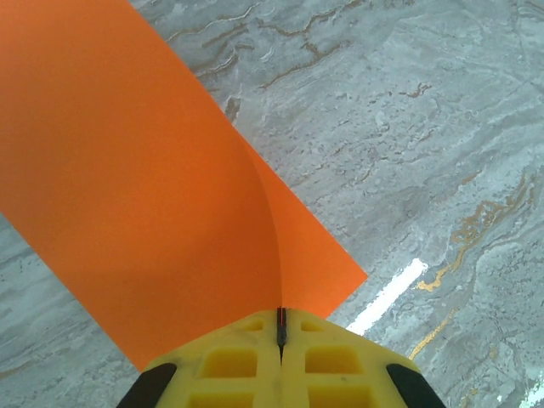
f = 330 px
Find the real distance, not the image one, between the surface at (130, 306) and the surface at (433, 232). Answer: 134 millimetres
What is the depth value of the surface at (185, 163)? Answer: 140 millimetres
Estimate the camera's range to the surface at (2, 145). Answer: 135 millimetres
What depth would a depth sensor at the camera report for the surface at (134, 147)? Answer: 139 millimetres
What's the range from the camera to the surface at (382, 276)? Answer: 147 millimetres
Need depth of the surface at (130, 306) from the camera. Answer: 134 millimetres
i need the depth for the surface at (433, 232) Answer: 151 millimetres
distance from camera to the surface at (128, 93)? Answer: 141 millimetres
